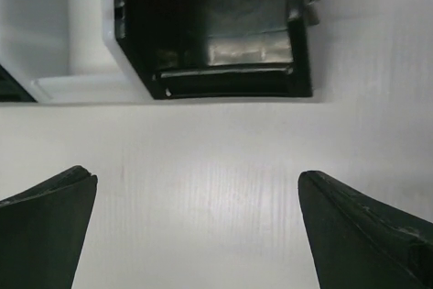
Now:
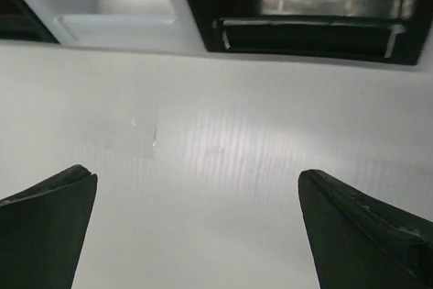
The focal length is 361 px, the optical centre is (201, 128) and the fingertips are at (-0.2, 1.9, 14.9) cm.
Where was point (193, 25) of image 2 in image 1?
[138, 79]
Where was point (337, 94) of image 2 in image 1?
[264, 126]
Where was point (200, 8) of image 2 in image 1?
[140, 66]
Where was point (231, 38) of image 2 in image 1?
[170, 88]
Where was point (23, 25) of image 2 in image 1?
[7, 89]
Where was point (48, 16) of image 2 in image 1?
[26, 80]
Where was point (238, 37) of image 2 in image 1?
[176, 86]
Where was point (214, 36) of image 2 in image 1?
[155, 86]
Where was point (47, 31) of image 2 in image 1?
[25, 93]
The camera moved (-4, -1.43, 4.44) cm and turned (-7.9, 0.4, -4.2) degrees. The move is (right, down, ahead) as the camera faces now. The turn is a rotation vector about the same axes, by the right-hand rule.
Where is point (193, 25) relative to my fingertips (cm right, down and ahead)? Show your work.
Match in image 1: (138, 79)
Lens distortion: small
With the camera's turn undone = (138, 79) rotated by (7.9, -0.4, 4.2) degrees = (139, 22)
Parallax in x = 139 - 193 = -54 px
Pixels from centre = 139 - 201 = -62 px
Depth = (focal length * move right - pixels from centre * move ahead) / parallax = (361 * (-4) - (-62) * 4.44) / (-54) = (-1444 - (-275.28)) / (-54) = -1168.72 / (-54) = 21.6 cm
Right of the camera = (x - centre x) * depth / focal length = (193 - 201) * 21.6 / 361 = -0.5 cm
Down from the camera = (y - centre y) * depth / focal length = (25 - 128) * 21.6 / 361 = -6.2 cm
Offset = (right, down, depth) - fingertips = (-0.5, -6.2, 21.6) - (-0.2, 1.9, 14.9) = (-0.3, -8.1, 6.7) cm
If I closed now, would that point be between the fingertips? no
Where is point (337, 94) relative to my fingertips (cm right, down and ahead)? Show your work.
Match in image 1: (264, 126)
Lens distortion: small
With the camera's turn undone = (264, 126) rotated by (7.9, -0.4, 4.2) degrees = (264, 81)
Parallax in x = 264 - 337 = -73 px
Pixels from centre = 264 - 201 = 63 px
Depth = (focal length * move right - pixels from centre * move ahead) / parallax = (361 * (-4) - 63 * 4.44) / (-73) = (-1444 - 279.72) / (-73) = -1723.72 / (-73) = 23.6 cm
Right of the camera = (x - centre x) * depth / focal length = (337 - 201) * 23.6 / 361 = 8.9 cm
Down from the camera = (y - centre y) * depth / focal length = (94 - 128) * 23.6 / 361 = -2.2 cm
Offset = (right, down, depth) - fingertips = (8.9, -2.2, 23.6) - (-0.2, 1.9, 14.9) = (9.1, -4.1, 8.7) cm
If I closed now, would that point be between the fingertips? no
